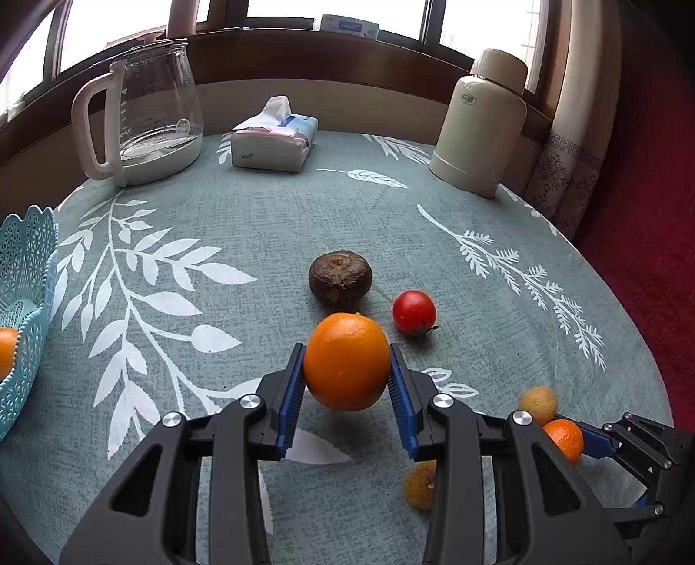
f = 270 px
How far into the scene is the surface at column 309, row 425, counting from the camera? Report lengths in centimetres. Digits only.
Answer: 11.4
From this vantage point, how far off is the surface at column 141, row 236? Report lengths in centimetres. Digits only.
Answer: 17.8
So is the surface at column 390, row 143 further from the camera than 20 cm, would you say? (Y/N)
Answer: Y
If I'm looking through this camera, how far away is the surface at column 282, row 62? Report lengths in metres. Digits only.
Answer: 0.381
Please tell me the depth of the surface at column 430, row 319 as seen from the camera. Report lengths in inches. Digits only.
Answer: 6.0
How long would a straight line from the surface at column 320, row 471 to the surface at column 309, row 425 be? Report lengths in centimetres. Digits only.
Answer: 2.4
